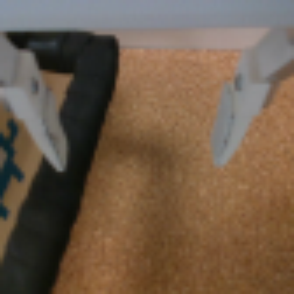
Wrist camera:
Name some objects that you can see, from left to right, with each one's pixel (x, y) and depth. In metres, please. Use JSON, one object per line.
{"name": "cardboard box", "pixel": [19, 155], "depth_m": 0.299}
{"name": "black foam tube", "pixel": [33, 257], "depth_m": 0.188}

